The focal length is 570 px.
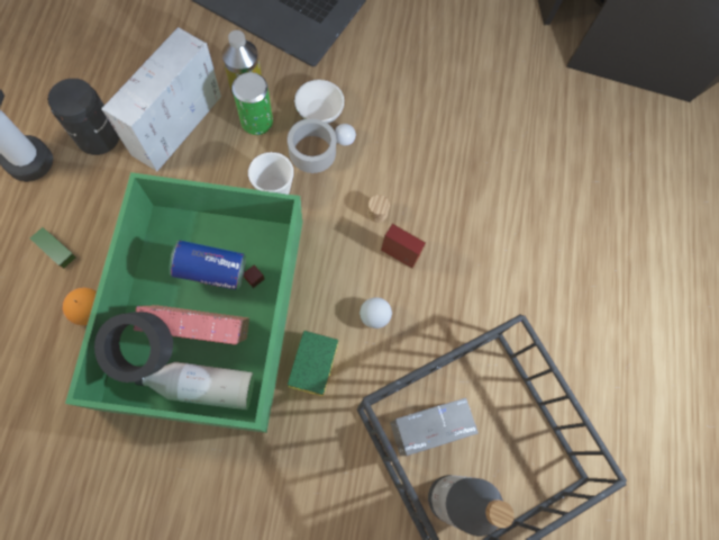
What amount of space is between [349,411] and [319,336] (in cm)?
14.2

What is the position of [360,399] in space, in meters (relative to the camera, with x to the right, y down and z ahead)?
(0.001, 0.232, 1.018)

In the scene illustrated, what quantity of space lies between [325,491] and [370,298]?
1.112ft

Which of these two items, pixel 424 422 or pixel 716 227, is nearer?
pixel 424 422

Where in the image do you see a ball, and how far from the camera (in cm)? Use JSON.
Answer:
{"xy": [345, 134], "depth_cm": 114.2}

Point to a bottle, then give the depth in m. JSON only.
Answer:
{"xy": [202, 385], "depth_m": 0.946}

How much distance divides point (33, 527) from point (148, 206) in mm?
575

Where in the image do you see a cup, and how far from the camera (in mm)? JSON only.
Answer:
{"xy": [271, 173], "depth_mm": 1128}

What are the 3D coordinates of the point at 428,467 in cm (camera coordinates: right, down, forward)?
(12.0, 34.2, 98.9)

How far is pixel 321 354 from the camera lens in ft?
3.317

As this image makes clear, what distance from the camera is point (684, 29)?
109.6cm

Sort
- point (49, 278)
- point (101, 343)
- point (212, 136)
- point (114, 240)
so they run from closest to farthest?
1. point (101, 343)
2. point (114, 240)
3. point (49, 278)
4. point (212, 136)

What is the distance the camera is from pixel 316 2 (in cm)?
127.5

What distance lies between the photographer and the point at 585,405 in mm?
1039

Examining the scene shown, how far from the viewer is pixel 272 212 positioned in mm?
1067

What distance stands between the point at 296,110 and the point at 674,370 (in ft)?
2.961

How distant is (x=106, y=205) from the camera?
1.107 m

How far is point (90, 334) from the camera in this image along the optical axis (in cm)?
90.9

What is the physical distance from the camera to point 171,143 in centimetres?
112.5

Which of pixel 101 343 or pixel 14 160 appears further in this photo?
pixel 14 160

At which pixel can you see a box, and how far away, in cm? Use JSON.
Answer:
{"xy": [402, 245], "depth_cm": 103.0}
